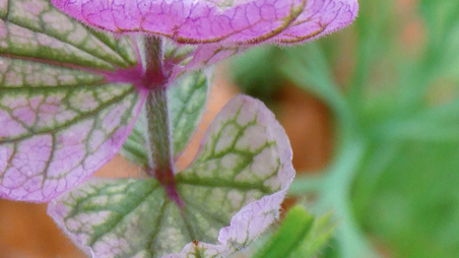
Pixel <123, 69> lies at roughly 10.8 cm from the camera.
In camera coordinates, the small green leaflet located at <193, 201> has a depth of 10.9 cm.
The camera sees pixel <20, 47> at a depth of 10.6 cm.
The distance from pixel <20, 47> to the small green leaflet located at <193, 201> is 1.6 cm.
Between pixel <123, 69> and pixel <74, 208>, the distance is 1.0 cm.
